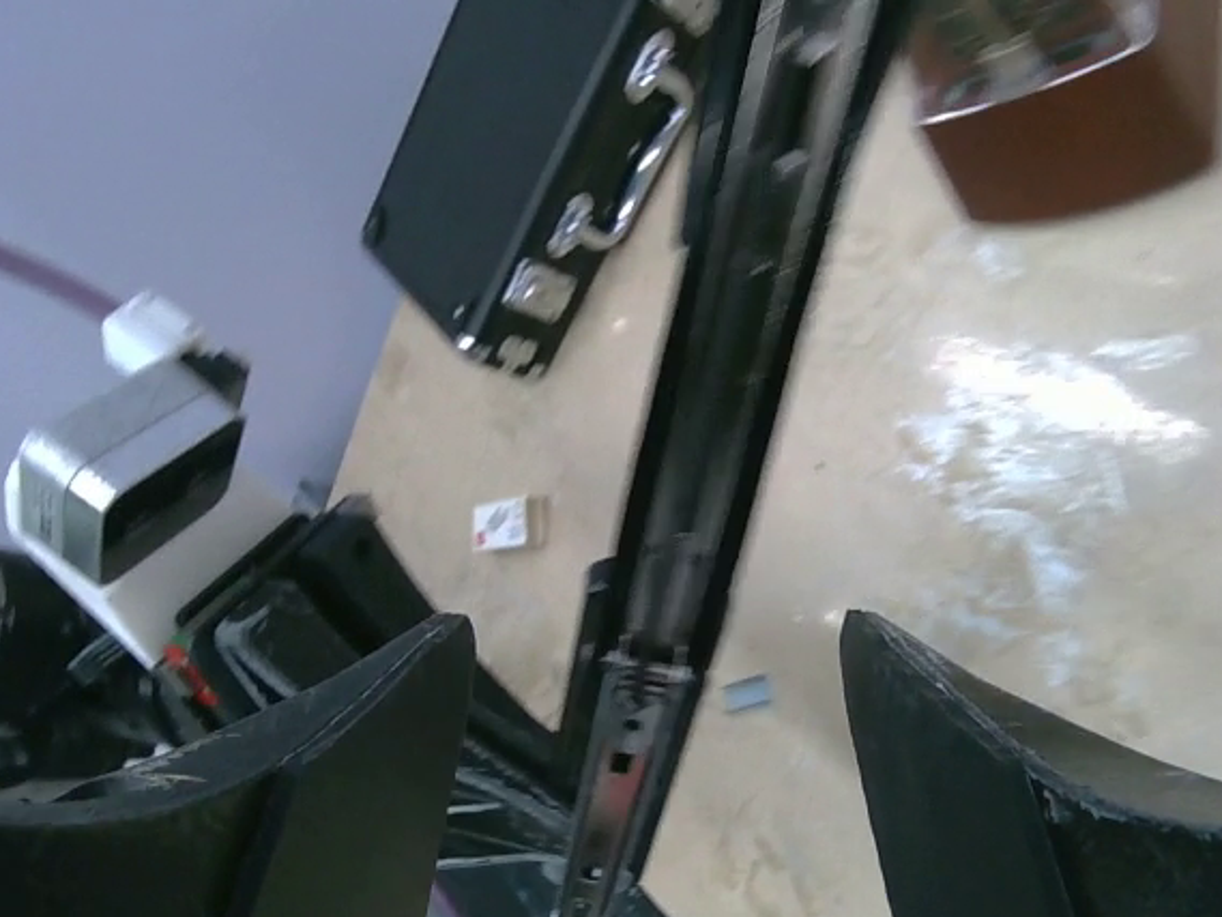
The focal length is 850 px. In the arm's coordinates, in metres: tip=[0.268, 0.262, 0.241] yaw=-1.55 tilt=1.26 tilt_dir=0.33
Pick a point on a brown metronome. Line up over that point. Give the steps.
Brown metronome: at (1062, 108)
Where the gripper would land: (695, 636)
Gap right in the image ≈ 0.039 m
Gap up in the image ≈ 0.186 m
Image right, in the arm's axes = (cos(yaw), sin(yaw)) = (cos(-1.55), sin(-1.55)) = (0.021, -1.000)
Image up, in the arm's axes = (-sin(yaw), cos(yaw)) = (1.000, 0.021)
Move = gap right * image right + gap up * image up = 0.039 * (0.021, -1.000) + 0.186 * (1.000, 0.021) = (0.187, -0.035) m
New position = tip + move = (0.268, 0.262) + (0.187, -0.035) = (0.455, 0.227) m
Distance to move = sqrt(0.187^2 + (-0.035)^2) = 0.190 m
Already lined up (within 0.02 m)? 0.190 >= 0.02, so no
